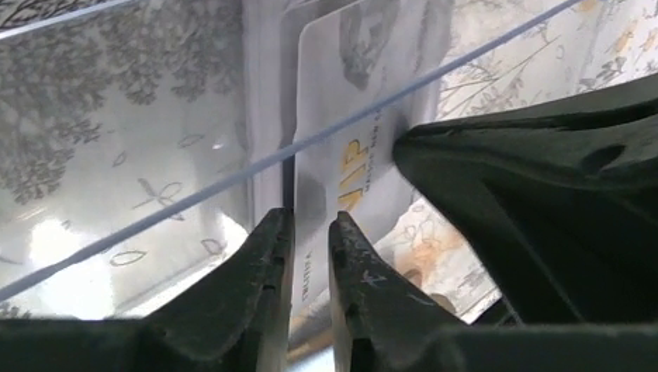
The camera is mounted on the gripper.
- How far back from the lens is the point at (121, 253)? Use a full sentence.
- The depth of the point at (121, 253) is 0.160 meters.
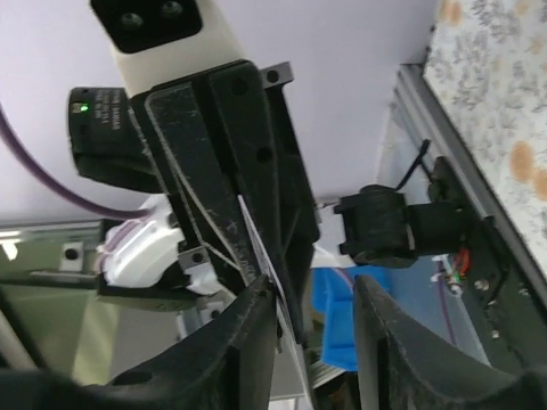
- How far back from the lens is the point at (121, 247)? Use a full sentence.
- The depth of the point at (121, 247) is 0.492 meters.
